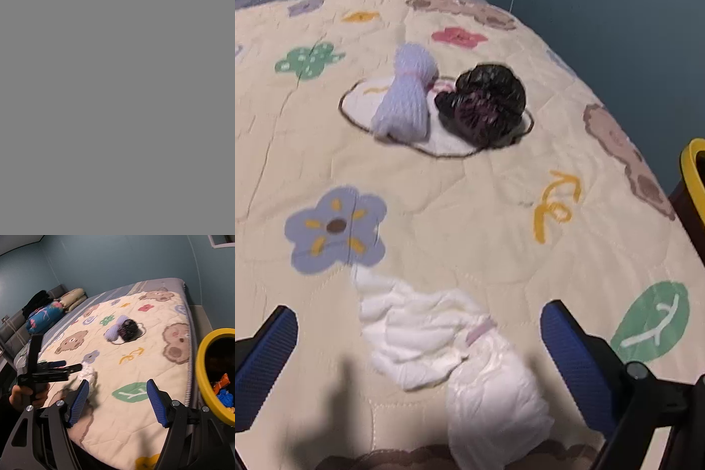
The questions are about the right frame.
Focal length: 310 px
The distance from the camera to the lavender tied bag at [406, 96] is 25.0 centimeters.
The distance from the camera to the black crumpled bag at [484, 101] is 25.0 centimeters.
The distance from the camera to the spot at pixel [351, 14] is 40.4 centimeters.
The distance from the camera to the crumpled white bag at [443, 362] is 15.2 centimeters.
